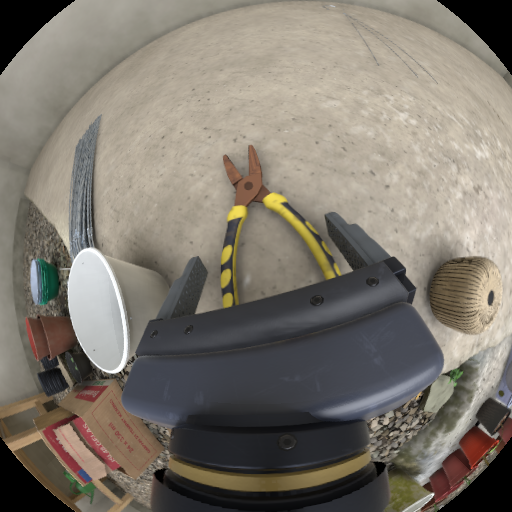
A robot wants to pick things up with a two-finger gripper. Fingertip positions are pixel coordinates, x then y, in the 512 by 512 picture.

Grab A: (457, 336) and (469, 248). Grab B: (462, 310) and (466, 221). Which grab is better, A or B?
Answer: A

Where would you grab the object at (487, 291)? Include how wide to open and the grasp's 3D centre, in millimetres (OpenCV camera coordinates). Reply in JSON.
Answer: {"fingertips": [[456, 338], [471, 247]], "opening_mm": 90, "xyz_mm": [205, 36, 96]}

